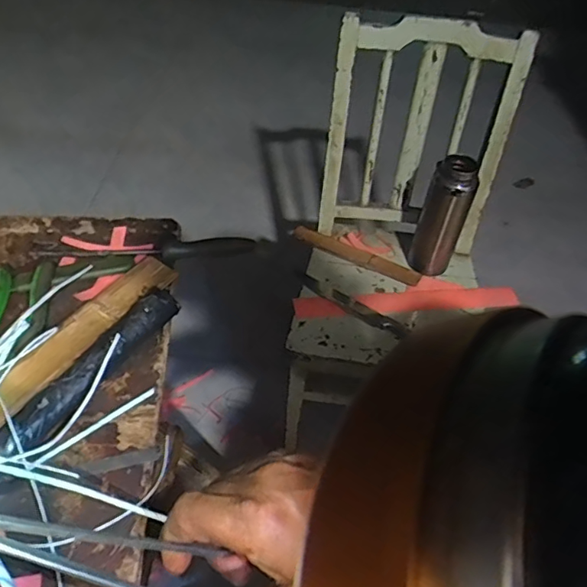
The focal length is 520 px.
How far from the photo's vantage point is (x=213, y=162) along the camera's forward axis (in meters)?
1.579

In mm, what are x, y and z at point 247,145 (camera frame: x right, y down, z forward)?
(-148, -474, 1678)

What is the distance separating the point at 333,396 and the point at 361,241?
0.285 meters

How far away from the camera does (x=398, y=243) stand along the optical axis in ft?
3.191

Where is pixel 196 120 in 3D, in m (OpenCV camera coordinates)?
(-0.298, -0.529, 1.601)

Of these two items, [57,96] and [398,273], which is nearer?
[398,273]

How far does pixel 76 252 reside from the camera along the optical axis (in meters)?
0.584

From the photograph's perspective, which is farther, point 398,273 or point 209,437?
point 209,437

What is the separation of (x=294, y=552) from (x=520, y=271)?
1.294m

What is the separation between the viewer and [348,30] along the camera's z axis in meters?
0.784

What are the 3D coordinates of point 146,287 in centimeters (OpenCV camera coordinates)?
(-15.4, -0.6, 54.9)

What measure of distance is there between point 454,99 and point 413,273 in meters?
0.326

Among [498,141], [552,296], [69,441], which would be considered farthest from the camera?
[552,296]

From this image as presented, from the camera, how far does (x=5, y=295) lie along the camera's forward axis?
526 millimetres

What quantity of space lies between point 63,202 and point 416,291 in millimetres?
1212

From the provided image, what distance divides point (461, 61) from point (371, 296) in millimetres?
402

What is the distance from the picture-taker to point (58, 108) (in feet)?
5.727

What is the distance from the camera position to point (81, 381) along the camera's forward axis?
458mm

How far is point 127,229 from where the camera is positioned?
624 mm

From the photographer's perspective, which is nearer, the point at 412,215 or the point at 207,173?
the point at 412,215

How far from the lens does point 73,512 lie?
0.415 metres

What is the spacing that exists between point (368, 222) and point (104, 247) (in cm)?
52.0

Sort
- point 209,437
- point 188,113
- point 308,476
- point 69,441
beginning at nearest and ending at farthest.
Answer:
1. point 308,476
2. point 69,441
3. point 209,437
4. point 188,113
